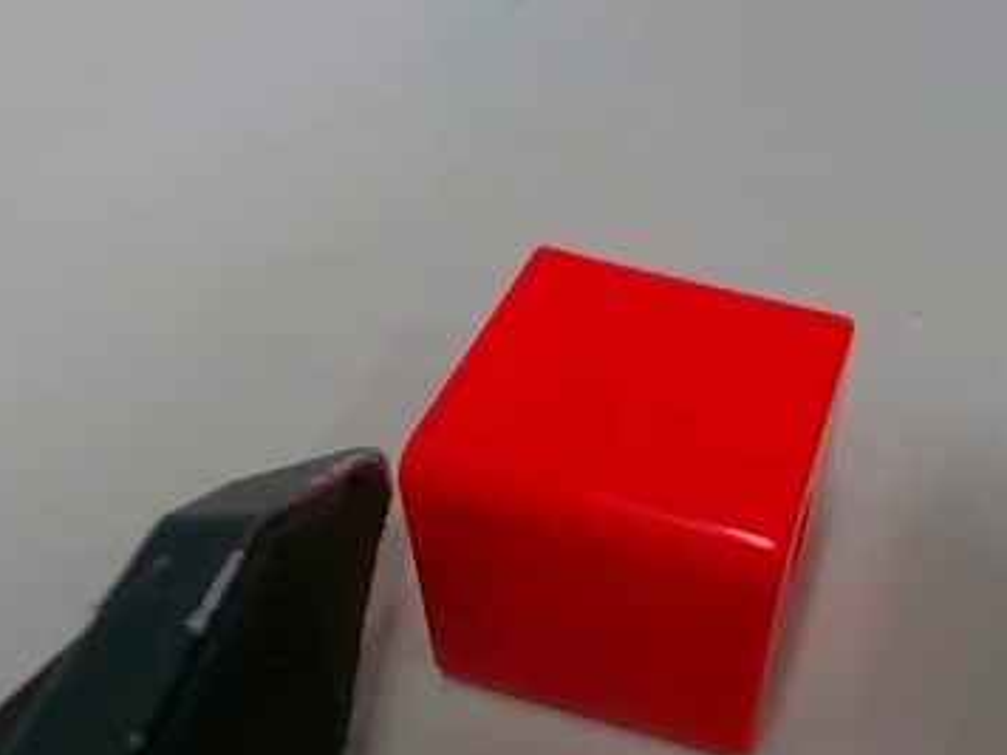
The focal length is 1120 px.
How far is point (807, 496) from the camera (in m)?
0.087
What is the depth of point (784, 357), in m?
0.093
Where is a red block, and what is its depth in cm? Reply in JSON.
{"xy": [632, 496], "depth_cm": 8.3}
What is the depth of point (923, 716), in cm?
10.0
